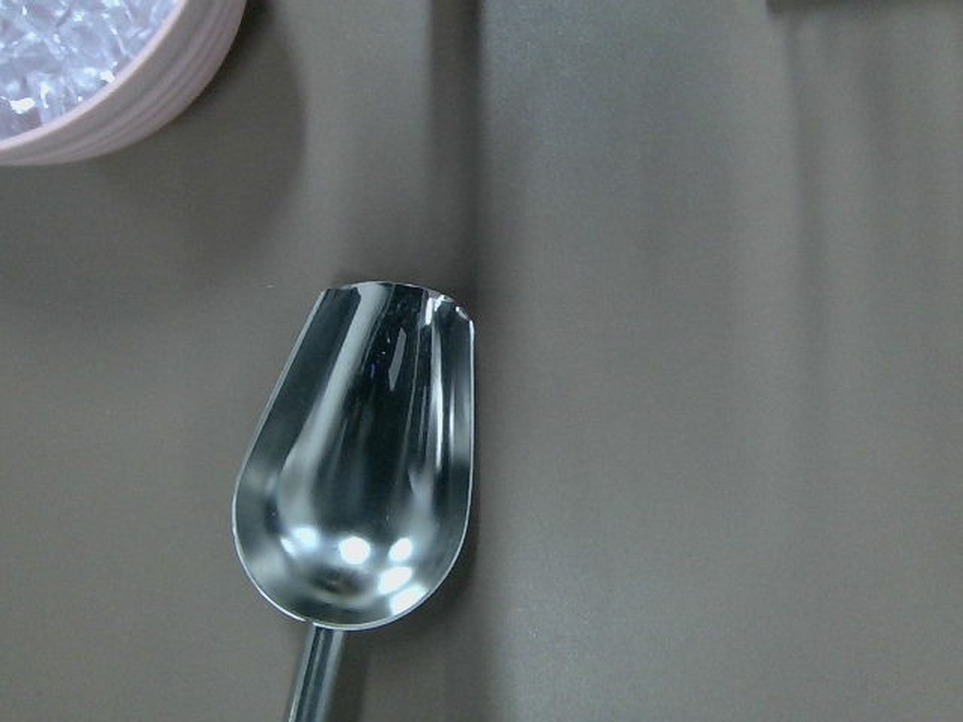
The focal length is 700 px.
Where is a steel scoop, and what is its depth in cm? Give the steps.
Position in the image: (352, 495)
Opposite edges: (233, 498), (468, 505)
Apparent size = sqrt((468 - 233)^2 + (505 - 498)^2) = 235 px
Real size: about 10.1 cm
Distance = focal length * real size / apparent size = 700 * 10.1 / 235 = 30.1 cm
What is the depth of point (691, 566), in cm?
31.4
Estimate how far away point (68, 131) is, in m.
0.248
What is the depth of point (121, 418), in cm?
33.8
